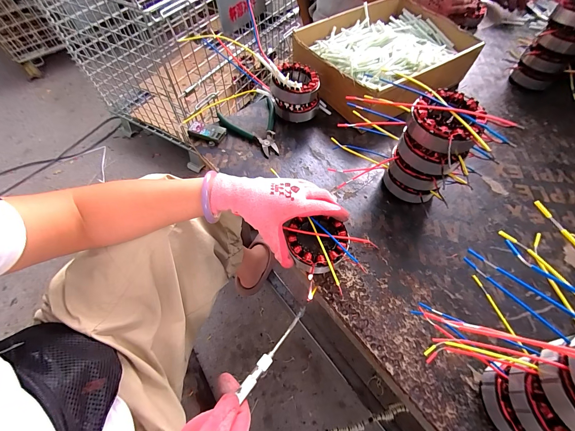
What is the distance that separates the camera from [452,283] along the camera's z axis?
374 millimetres

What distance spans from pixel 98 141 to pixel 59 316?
1236 mm

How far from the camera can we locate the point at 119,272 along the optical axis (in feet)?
1.228

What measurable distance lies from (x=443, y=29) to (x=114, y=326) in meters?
0.828

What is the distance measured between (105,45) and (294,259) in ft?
3.846

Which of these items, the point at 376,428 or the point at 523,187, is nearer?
the point at 523,187

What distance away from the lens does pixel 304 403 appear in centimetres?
75.5

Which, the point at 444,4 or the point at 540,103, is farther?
the point at 444,4

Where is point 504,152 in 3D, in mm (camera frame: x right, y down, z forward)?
(408, -118, 508)

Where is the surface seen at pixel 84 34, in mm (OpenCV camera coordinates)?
(-741, -662, 991)

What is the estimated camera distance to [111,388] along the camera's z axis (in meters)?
0.324

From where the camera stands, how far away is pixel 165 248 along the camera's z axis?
393 millimetres

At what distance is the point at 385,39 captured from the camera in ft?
1.723

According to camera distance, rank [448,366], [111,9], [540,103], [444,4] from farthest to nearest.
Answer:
[111,9], [444,4], [540,103], [448,366]

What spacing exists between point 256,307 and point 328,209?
64.3 centimetres

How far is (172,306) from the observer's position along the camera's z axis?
425 millimetres

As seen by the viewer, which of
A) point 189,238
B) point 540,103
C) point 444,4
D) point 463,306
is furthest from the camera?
point 444,4

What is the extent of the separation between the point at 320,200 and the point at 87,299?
344 millimetres

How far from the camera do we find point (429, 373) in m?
0.316

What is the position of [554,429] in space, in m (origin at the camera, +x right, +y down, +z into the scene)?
(0.229, 0.183, 0.232)

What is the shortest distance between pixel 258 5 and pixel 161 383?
123.5 centimetres

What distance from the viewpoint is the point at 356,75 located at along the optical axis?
0.493 meters

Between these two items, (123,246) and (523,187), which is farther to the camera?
(523,187)
